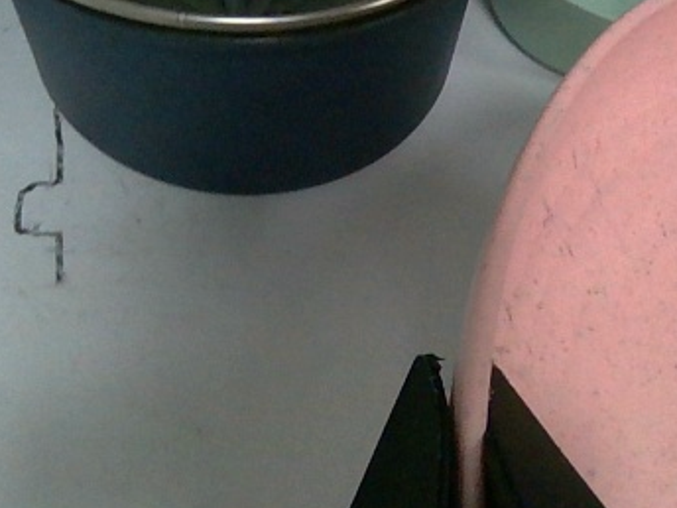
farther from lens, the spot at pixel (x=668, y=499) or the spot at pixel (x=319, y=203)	the spot at pixel (x=319, y=203)
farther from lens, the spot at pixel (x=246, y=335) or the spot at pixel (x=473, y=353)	the spot at pixel (x=246, y=335)
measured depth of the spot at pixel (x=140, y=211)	271 mm
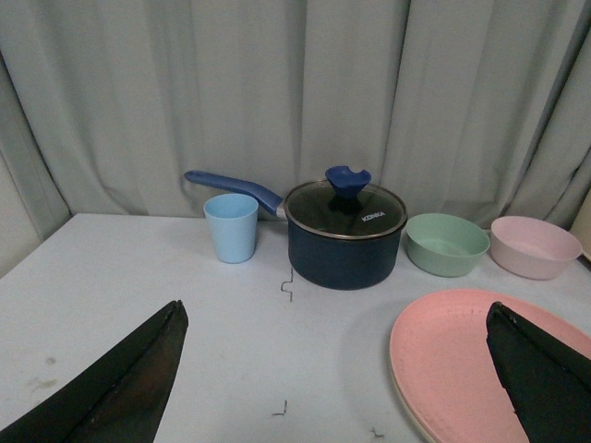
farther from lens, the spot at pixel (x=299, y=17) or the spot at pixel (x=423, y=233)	the spot at pixel (x=423, y=233)
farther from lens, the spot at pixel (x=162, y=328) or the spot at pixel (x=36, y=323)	the spot at pixel (x=36, y=323)
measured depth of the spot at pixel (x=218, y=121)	534 mm
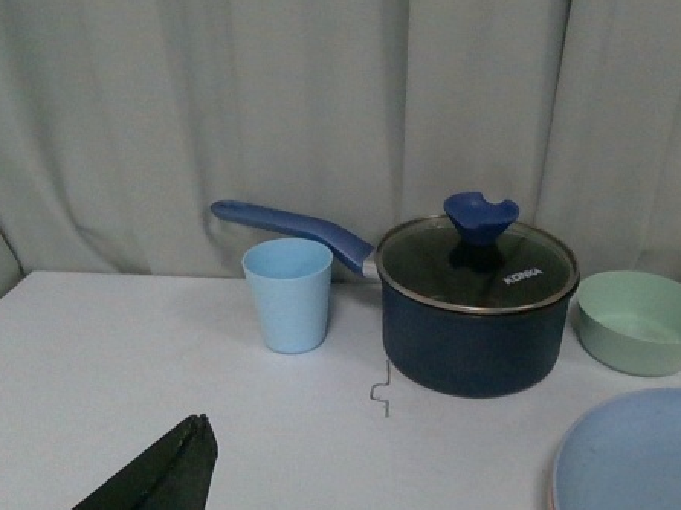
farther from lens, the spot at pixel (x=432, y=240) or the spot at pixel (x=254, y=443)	the spot at pixel (x=432, y=240)
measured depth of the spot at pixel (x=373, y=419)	472 mm
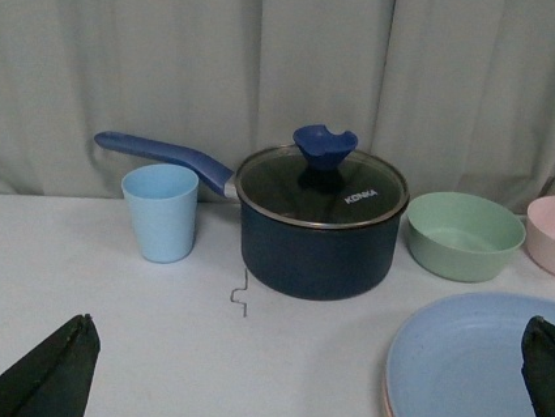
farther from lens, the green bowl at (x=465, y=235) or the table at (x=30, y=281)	the green bowl
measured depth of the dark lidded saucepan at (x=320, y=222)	454 mm
